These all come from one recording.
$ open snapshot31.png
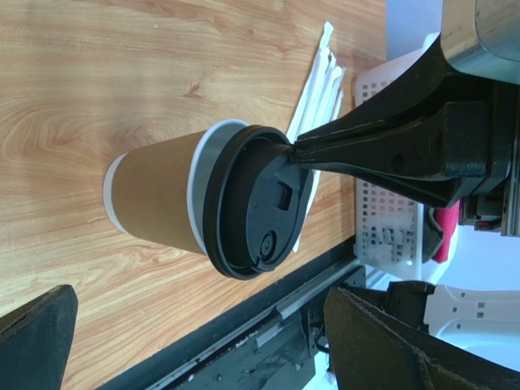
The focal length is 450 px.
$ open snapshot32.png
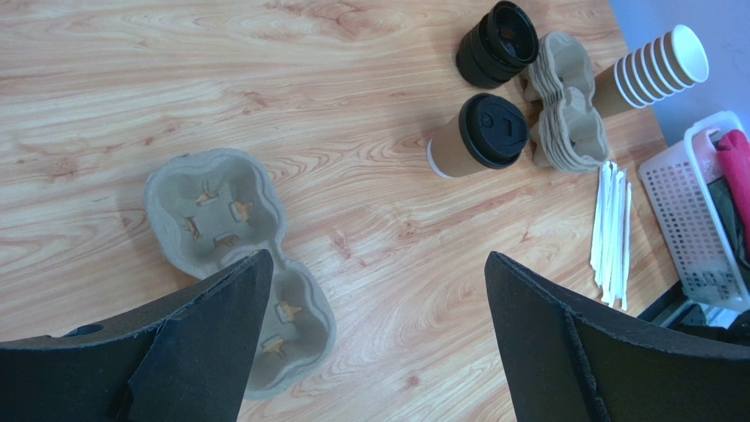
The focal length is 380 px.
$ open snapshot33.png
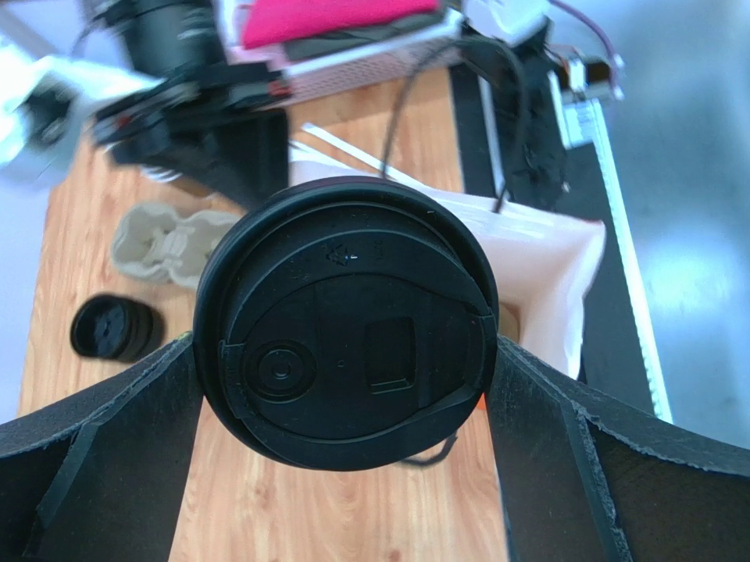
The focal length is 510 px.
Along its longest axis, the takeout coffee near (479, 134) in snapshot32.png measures 115 mm.
